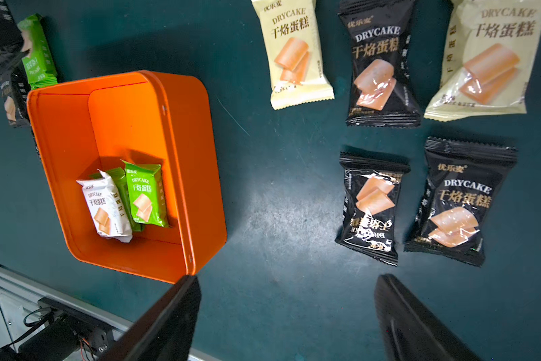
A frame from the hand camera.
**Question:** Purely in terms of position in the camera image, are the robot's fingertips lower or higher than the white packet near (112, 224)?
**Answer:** lower

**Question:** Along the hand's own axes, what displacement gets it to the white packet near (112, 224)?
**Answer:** left 20.8 cm, down 9.7 cm and forward 15.0 cm

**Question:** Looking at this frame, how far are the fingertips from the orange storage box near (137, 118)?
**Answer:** 26.9 cm

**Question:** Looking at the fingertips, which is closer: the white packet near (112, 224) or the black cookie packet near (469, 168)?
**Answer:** the black cookie packet

